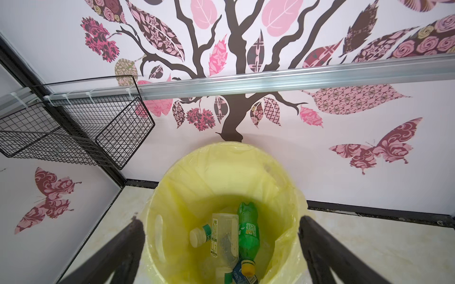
How far must the arm move sideways so the gripper is aligned with the green bottle? Report lengths in cm. Answer: 7.3 centimetres right
How far should you strafe to line up with the bin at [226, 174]? Report lengths in cm. Answer: 1.9 centimetres right
Which direction, up or down in its own view, must the hand go to point right at the green bottle? Answer: Down
